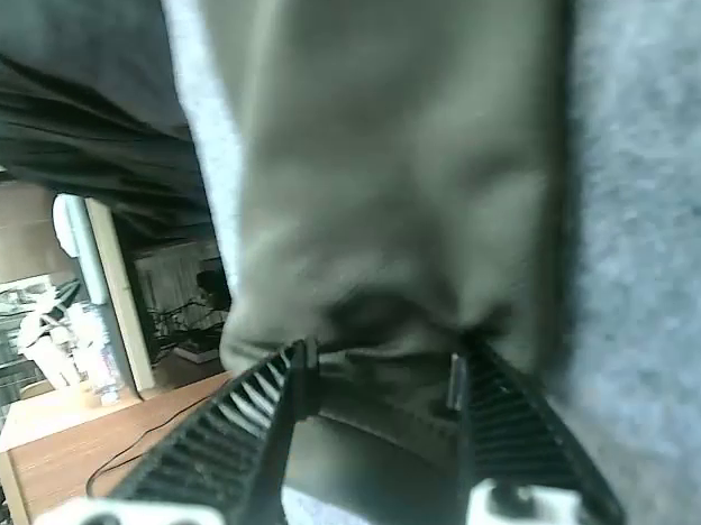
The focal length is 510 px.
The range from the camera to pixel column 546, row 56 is 9 cm.
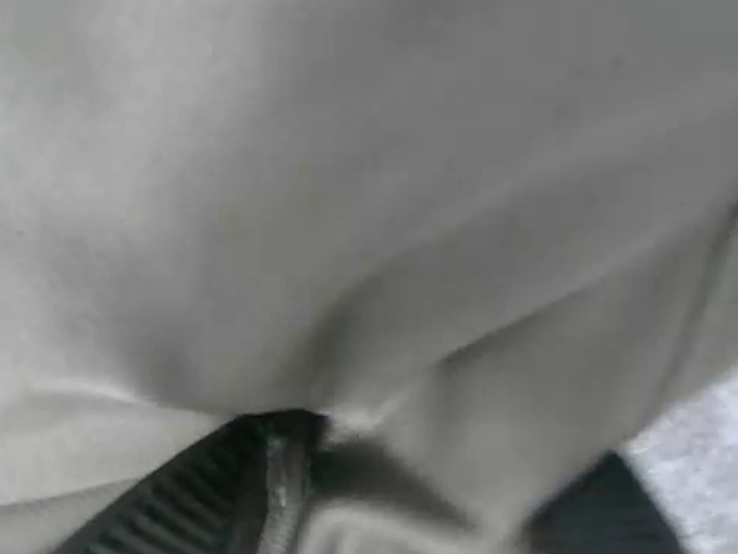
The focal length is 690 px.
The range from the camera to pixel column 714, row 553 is 14 cm.
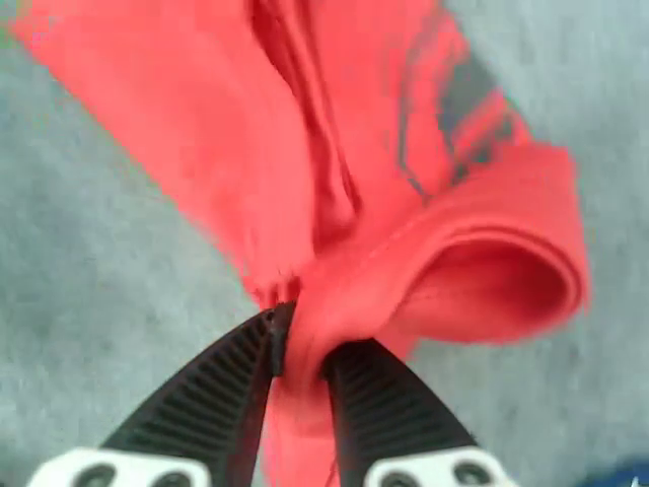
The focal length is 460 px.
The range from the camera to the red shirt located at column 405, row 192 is 19 cm.
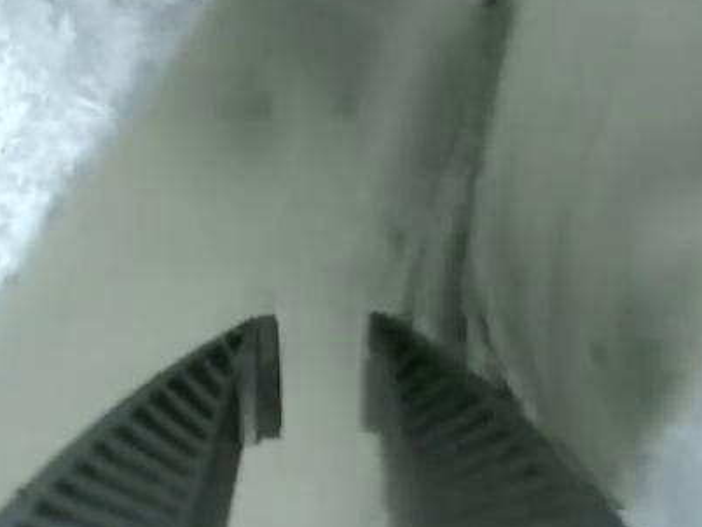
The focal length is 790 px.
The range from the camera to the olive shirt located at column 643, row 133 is 16 cm.
